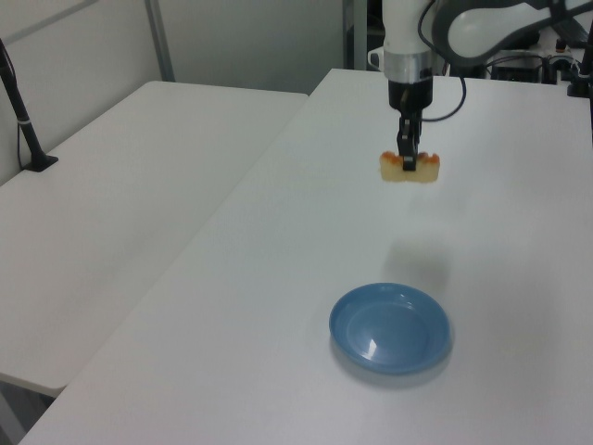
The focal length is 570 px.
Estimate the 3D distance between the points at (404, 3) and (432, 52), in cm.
9.6
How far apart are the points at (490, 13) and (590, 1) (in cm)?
13.0
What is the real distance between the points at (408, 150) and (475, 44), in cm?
25.9
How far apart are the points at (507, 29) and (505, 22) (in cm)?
1.0
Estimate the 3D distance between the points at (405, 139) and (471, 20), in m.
0.243
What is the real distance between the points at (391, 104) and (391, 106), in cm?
0.3
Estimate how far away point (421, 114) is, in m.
1.007
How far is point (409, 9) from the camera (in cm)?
85.4
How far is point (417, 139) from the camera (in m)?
1.005
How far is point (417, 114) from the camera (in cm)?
100.7
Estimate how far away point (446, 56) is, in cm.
81.7
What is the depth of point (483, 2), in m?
0.764
